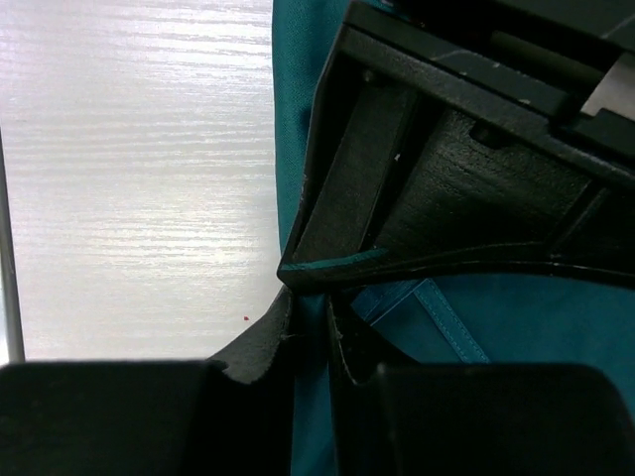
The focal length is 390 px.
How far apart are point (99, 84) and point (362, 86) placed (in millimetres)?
103

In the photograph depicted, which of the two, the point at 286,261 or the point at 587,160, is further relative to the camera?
the point at 286,261

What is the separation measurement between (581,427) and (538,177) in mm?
57

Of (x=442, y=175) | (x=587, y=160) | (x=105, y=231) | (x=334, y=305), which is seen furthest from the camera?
(x=105, y=231)

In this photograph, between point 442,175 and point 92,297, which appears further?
point 92,297

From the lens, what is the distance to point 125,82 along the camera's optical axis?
13.9cm

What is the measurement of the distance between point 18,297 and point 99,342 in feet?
0.118

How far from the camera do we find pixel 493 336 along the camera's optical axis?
0.513 feet

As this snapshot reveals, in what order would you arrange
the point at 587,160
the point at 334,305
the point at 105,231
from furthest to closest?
the point at 105,231 > the point at 334,305 > the point at 587,160

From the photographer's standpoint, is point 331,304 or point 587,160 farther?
point 331,304

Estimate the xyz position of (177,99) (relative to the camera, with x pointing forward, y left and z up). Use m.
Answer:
(0.141, 0.050, 0.051)

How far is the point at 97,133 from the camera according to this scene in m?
0.143

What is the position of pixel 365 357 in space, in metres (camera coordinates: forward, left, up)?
(0.081, -0.010, -0.025)

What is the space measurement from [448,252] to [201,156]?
0.096 m

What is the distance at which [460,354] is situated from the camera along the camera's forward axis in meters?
0.156

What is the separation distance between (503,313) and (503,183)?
91 millimetres

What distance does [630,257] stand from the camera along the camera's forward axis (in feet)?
0.222

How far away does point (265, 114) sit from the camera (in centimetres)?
14.2

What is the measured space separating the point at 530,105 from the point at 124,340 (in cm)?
16.0

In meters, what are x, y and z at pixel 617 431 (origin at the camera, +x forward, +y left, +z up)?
(0.032, -0.025, -0.016)

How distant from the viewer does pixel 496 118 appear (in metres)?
0.068

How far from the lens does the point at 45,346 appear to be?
0.157 m

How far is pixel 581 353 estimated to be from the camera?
0.515 feet
